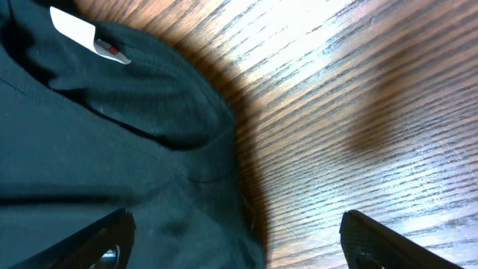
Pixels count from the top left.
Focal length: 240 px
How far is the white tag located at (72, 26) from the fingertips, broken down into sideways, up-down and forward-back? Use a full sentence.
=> In the tool frame, the white tag located at (72, 26) is offset from the fingertips by 3.4 inches left, 2.8 inches up and 2.6 inches forward.
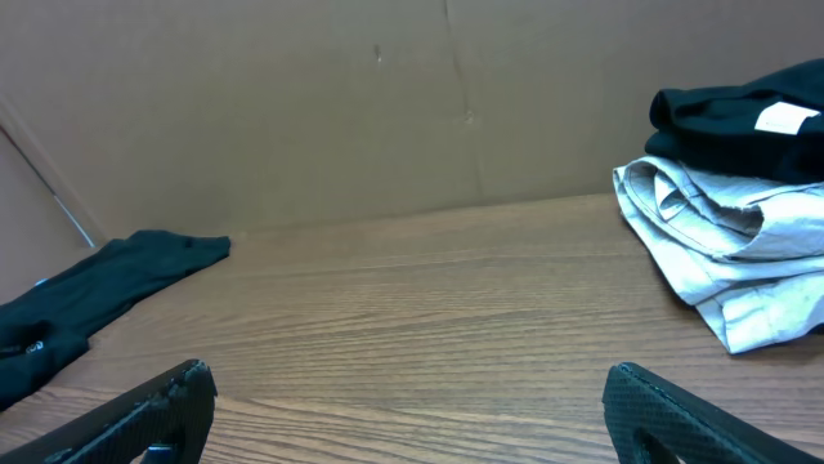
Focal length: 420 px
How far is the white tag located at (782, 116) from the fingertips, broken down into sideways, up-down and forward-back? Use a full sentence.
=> In the tool frame, the white tag located at (782, 116) is offset from the fingertips by 10.5 inches right, 0.9 inches up and 9.2 inches forward.
